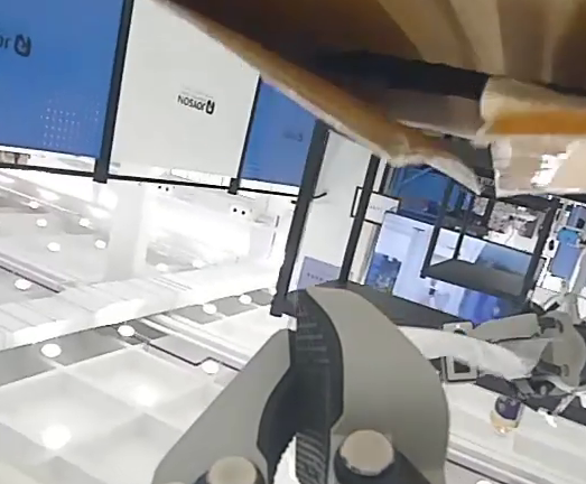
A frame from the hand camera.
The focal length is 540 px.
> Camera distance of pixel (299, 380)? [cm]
It's 10.8 centimeters away.
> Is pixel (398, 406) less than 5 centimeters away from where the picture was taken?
no
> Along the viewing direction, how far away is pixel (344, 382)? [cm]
Maybe 9.6 centimeters.
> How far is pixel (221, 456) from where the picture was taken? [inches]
3.5 inches or so.
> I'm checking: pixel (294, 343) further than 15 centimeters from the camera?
no
